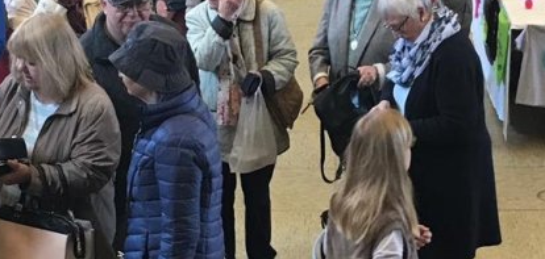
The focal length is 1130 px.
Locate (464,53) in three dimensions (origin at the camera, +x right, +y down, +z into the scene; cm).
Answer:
(67, -27, 397)

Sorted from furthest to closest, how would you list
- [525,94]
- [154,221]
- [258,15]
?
[525,94]
[258,15]
[154,221]

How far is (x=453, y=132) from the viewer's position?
13.1 ft

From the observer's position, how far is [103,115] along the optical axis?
364 cm

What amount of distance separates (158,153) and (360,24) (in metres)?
1.61

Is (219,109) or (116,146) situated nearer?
(116,146)

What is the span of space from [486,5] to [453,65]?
11.4 ft

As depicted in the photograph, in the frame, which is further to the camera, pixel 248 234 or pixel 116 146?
pixel 248 234

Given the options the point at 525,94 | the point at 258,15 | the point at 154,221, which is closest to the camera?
the point at 154,221

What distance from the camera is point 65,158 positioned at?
144 inches

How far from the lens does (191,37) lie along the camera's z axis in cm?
454

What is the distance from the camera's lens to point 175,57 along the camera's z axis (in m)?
3.36

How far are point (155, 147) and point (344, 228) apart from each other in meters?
0.63

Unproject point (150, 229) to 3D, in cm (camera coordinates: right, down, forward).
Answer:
(-37, 30, 341)

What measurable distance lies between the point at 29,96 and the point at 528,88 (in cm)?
330

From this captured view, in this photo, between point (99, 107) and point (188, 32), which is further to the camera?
point (188, 32)

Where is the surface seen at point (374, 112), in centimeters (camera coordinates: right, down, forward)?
(31, -5, 351)

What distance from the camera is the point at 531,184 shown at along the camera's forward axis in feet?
19.6

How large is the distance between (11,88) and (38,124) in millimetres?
202

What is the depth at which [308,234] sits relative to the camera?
17.9ft

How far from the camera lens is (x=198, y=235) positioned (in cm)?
342

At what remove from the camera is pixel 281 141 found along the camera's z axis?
4.72 m

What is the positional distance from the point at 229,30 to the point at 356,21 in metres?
0.57
